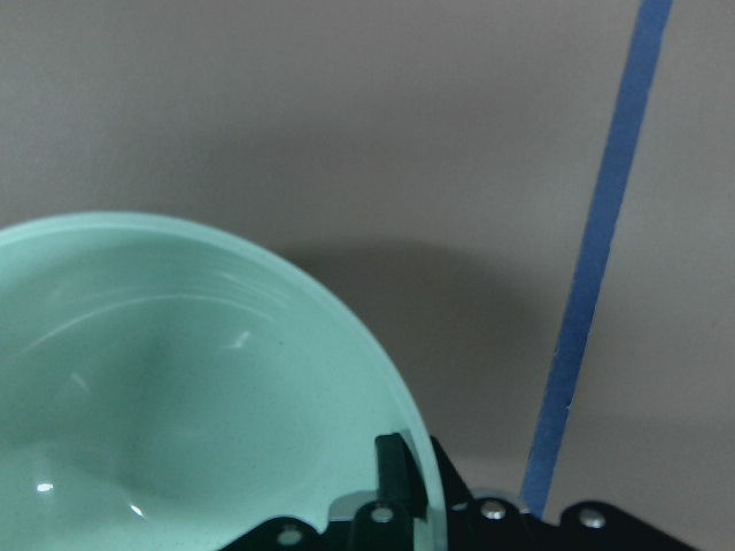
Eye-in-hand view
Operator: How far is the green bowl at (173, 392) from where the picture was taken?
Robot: I'd estimate 17 centimetres.
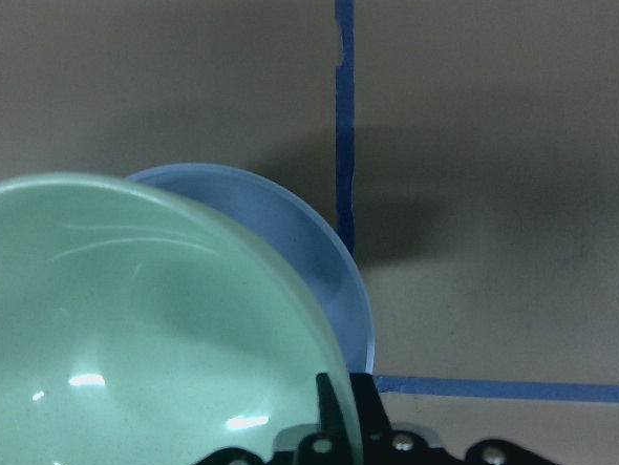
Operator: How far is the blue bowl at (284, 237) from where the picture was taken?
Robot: I'd estimate 26 centimetres.
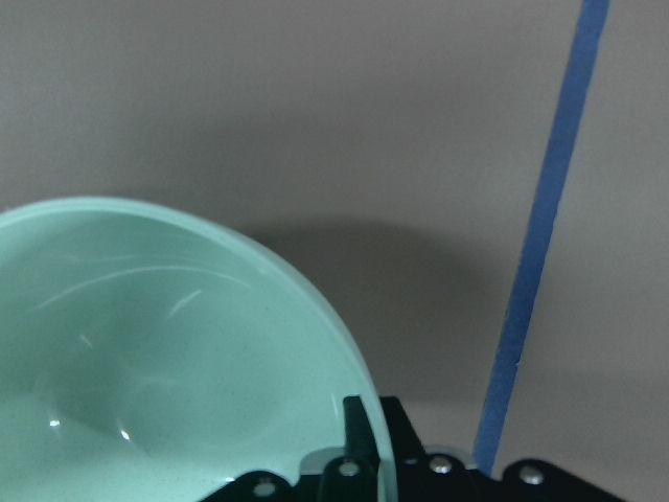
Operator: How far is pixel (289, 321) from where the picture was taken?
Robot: I'd estimate 18 centimetres.
